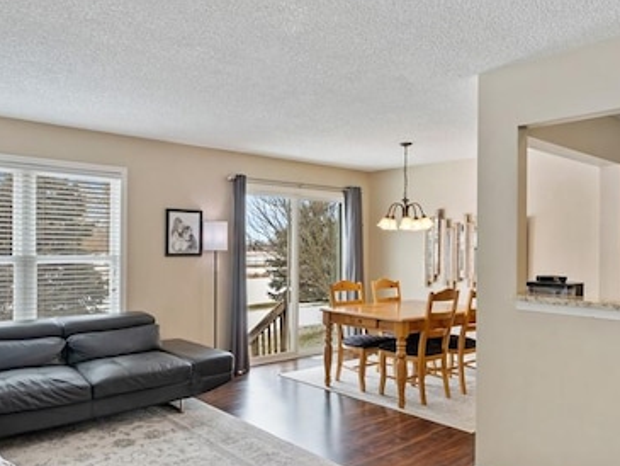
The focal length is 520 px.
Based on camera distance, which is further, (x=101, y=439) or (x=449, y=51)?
(x=101, y=439)

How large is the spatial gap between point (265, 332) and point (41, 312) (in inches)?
98.0

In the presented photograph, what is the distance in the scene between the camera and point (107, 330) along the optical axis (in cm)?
437

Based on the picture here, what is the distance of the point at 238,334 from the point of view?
18.7ft

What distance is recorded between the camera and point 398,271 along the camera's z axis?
22.4 feet

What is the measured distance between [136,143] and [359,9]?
11.1 ft

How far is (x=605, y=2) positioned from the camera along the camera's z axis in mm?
2220

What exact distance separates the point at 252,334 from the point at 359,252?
1.80 meters

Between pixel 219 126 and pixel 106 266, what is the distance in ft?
5.60

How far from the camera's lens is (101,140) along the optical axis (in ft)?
16.1

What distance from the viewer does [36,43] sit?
280 cm

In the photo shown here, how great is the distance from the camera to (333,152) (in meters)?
5.77

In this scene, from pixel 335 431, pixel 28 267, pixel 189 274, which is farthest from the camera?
pixel 189 274

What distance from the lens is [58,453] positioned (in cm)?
331

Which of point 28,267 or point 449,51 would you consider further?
point 28,267

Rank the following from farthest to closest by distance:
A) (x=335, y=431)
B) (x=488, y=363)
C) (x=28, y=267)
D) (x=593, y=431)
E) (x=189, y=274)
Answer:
(x=189, y=274) > (x=28, y=267) > (x=335, y=431) > (x=488, y=363) > (x=593, y=431)

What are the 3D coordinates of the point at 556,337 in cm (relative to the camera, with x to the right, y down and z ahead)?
(132, 56, 274)

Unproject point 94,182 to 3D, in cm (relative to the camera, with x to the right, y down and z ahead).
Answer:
(-200, -46, 489)

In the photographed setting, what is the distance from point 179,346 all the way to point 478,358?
2.69 m

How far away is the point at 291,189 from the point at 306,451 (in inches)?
141

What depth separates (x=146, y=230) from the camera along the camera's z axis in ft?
17.0

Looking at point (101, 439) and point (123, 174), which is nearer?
point (101, 439)

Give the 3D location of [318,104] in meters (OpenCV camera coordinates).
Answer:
(0.07, -0.95, 3.91)
